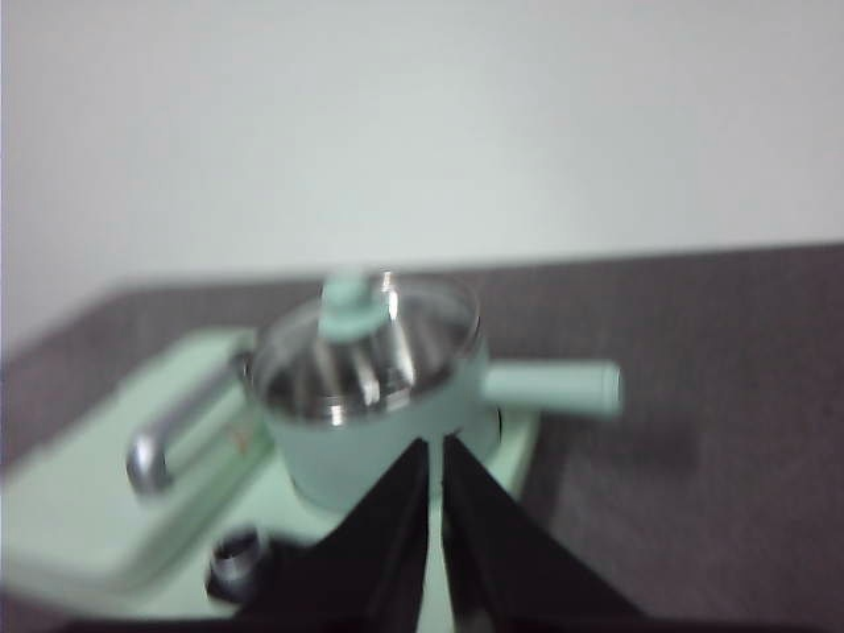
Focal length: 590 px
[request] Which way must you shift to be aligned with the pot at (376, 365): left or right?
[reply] Horizontally, the pot at (376, 365) is offset from the gripper to the left.
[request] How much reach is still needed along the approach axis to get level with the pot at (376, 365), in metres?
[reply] Looking down the gripper's axis, the fingertips are behind the pot at (376, 365) by 0.209 m.
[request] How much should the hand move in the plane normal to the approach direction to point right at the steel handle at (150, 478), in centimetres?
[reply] To line the gripper up with the steel handle at (150, 478) in its own frame, it should move 17.4 cm left and 15.6 cm down.
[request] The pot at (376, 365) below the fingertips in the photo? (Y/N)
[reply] N.
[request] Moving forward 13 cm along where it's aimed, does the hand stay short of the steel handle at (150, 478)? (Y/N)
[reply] Y
